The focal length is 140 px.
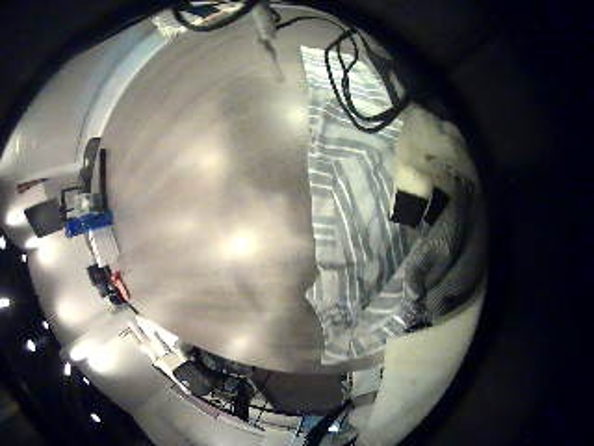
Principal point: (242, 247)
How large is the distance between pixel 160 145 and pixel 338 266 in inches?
16.02

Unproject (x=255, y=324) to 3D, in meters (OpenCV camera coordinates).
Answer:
(0.027, 0.157, 0.261)

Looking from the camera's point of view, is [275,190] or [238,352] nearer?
[275,190]

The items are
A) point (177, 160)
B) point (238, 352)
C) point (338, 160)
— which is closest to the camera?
point (338, 160)

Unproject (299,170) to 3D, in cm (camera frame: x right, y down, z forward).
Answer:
(7.1, -9.5, 15.0)

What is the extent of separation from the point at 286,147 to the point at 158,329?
2.287m

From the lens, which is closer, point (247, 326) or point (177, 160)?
point (177, 160)

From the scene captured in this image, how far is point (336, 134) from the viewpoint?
11.4 cm

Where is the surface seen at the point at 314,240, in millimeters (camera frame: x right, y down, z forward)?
(95, -9, 169)

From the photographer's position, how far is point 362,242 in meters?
0.140

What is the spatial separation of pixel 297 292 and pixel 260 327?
121mm

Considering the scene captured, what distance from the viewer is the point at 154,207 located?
0.295m

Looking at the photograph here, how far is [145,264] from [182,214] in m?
0.284

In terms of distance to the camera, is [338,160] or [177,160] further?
[177,160]

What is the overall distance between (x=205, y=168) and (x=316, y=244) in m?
0.206

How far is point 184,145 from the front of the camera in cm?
21.0

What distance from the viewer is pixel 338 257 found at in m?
0.159

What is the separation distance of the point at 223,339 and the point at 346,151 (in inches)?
17.91

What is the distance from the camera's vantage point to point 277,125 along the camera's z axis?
0.141 m

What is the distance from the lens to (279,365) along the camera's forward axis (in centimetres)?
27.4

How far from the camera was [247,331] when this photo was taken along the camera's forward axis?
278 millimetres

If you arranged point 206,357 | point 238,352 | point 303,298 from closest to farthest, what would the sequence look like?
1. point 303,298
2. point 238,352
3. point 206,357

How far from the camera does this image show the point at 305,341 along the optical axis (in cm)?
22.0
